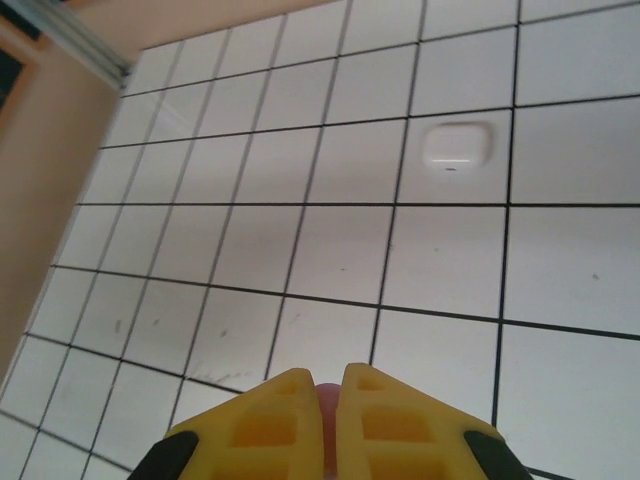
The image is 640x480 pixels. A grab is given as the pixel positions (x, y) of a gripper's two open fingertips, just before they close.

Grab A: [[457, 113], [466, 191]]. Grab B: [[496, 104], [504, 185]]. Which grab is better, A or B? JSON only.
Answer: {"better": "A", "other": "misses"}

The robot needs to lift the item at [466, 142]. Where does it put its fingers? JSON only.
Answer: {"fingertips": [[453, 182], [457, 123]]}

